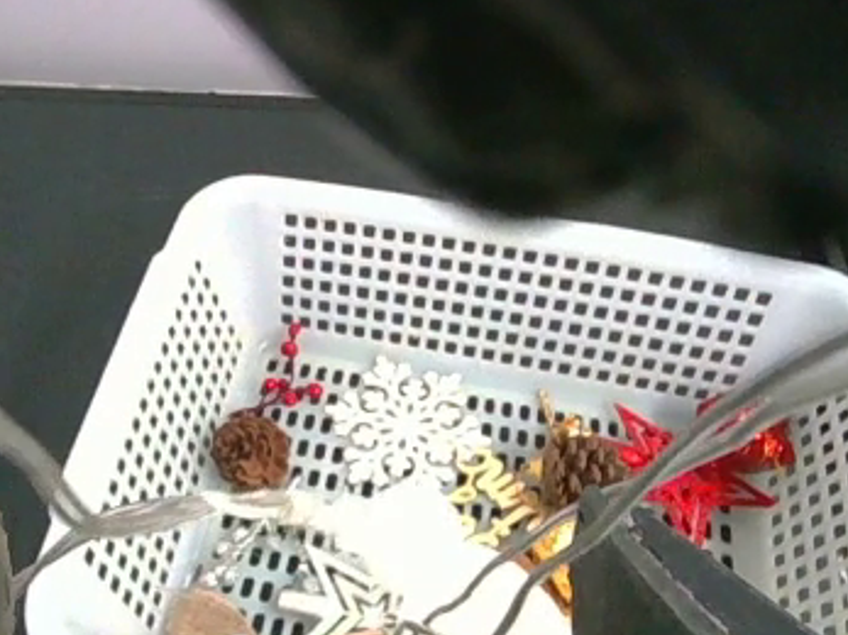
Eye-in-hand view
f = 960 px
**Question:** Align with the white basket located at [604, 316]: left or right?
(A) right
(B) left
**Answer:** A

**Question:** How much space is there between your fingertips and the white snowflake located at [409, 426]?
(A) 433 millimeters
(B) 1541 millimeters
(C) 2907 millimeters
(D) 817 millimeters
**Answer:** A

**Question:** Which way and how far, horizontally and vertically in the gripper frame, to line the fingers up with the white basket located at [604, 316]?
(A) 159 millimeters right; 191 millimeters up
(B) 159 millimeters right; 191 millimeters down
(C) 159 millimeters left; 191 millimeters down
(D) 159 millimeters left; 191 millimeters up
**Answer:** B

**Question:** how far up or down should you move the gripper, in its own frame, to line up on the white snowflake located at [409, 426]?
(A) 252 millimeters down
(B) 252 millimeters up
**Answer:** A

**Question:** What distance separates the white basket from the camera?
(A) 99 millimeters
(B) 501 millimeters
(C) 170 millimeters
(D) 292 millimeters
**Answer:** B

